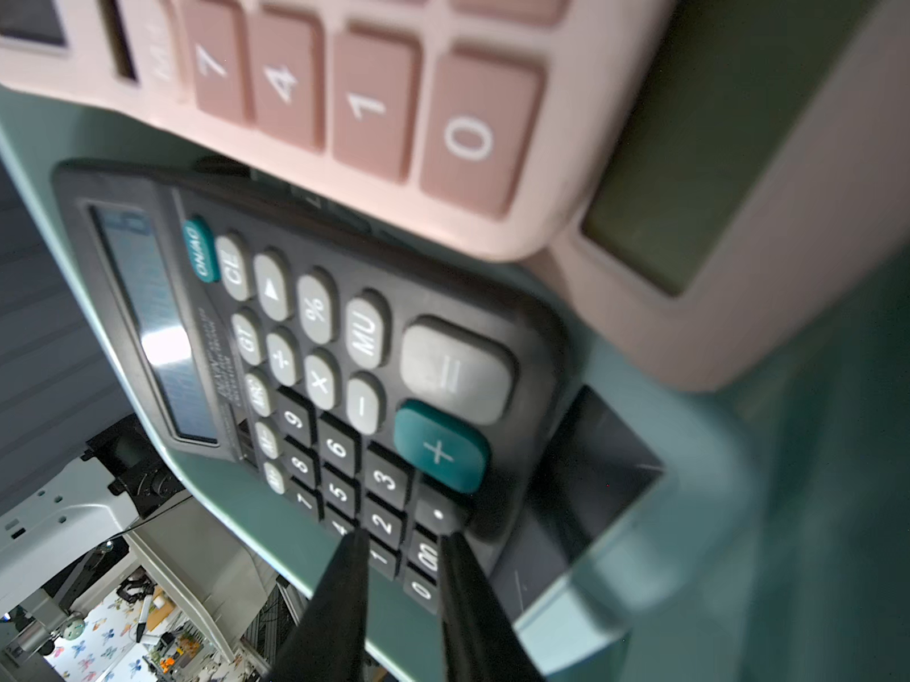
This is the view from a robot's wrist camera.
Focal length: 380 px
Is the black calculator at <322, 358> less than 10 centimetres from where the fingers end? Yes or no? Yes
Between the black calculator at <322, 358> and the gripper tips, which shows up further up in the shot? The black calculator at <322, 358>
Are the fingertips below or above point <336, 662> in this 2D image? Above
